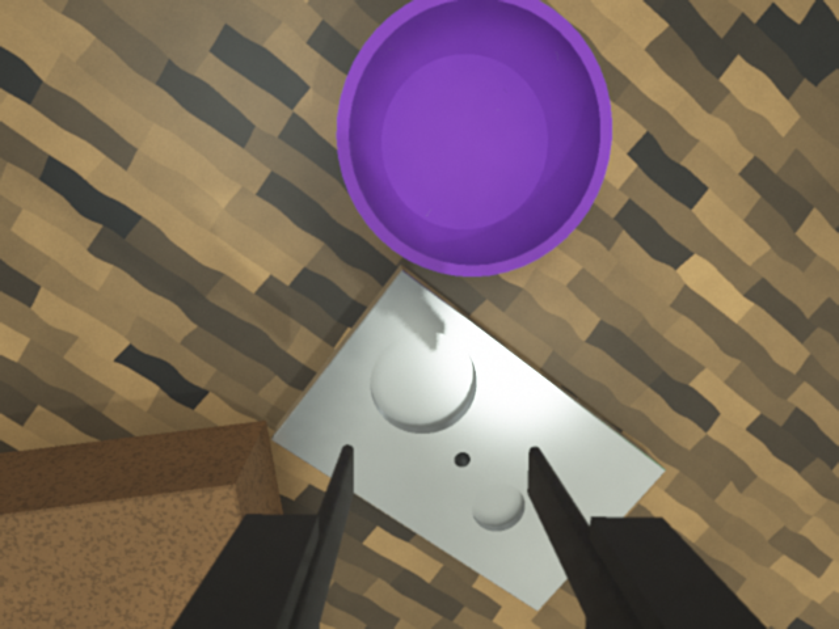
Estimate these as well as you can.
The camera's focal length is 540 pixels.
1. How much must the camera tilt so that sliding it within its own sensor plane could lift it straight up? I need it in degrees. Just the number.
76
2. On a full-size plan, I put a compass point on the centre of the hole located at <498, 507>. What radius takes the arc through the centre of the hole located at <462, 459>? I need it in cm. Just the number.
2.8
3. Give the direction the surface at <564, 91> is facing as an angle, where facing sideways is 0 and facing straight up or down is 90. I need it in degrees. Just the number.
31
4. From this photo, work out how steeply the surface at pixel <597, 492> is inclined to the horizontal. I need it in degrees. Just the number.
0
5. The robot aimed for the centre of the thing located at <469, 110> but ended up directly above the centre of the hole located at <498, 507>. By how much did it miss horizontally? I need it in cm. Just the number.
14.7
